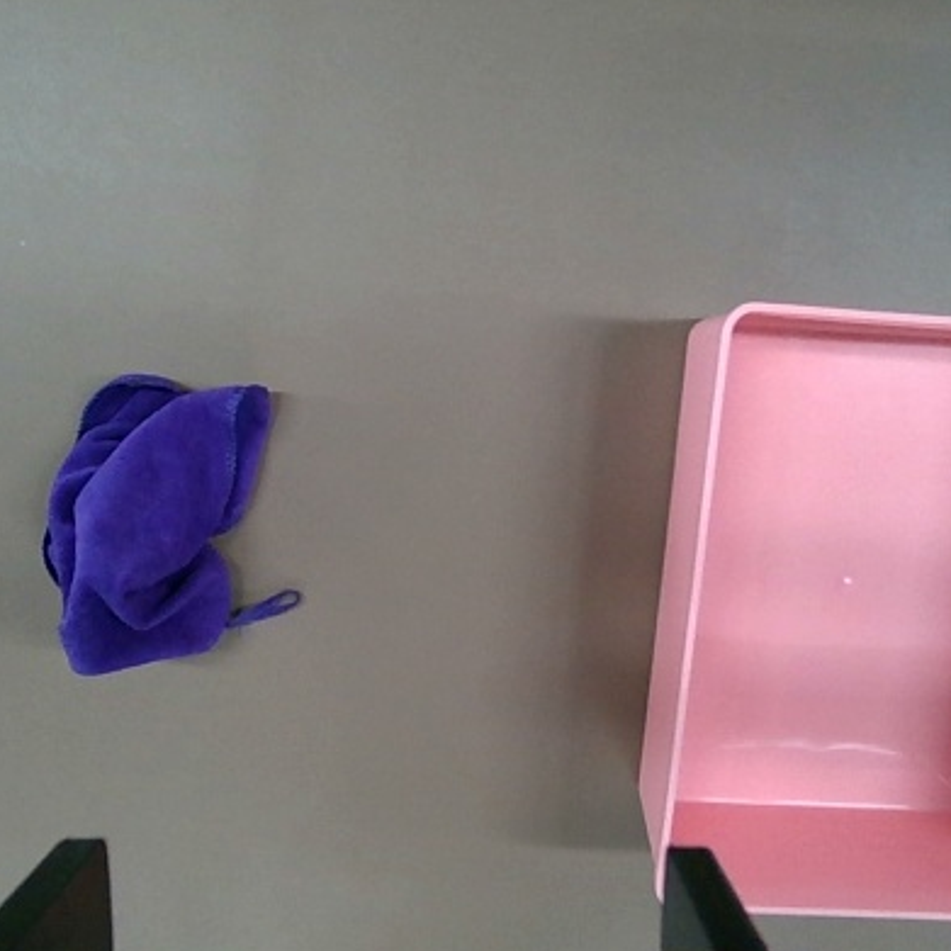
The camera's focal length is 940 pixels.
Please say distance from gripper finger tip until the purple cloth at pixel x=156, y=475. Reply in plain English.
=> Looks like 37.6 cm.
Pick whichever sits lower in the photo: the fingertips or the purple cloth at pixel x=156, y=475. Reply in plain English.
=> In the photo, the fingertips appear lower than the purple cloth at pixel x=156, y=475.
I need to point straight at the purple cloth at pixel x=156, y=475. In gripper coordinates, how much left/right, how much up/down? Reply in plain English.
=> The gripper should go 14.6 cm left and 4.5 cm up.
